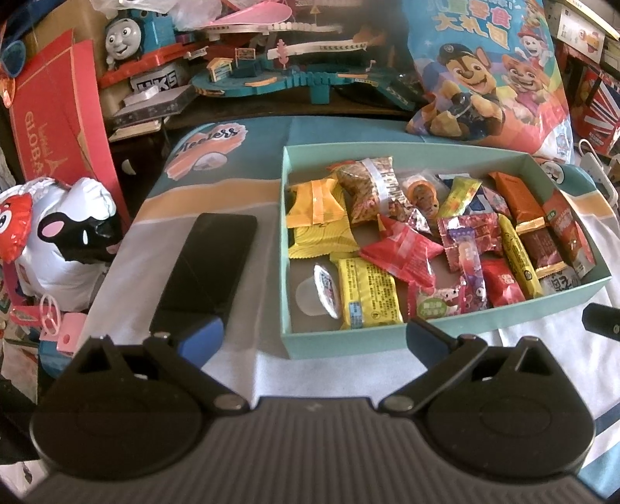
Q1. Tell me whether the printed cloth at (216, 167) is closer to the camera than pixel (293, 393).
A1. No.

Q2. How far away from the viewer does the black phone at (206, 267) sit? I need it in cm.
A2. 28.6 centimeters.

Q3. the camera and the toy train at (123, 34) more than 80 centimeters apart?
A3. No.

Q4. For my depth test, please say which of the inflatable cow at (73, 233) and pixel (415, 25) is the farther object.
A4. Pixel (415, 25).

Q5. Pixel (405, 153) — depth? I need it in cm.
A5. 34.6 centimeters.

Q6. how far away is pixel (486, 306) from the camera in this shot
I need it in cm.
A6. 23.9 centimeters.

